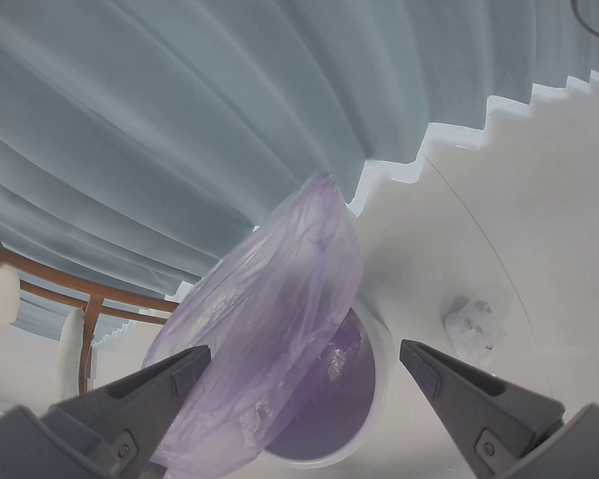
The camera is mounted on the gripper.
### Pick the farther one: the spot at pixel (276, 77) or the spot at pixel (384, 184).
the spot at pixel (384, 184)

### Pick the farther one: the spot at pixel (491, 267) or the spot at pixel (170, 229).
the spot at pixel (170, 229)

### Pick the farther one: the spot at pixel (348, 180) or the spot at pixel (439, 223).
the spot at pixel (348, 180)

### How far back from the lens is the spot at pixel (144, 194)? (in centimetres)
39.1 cm

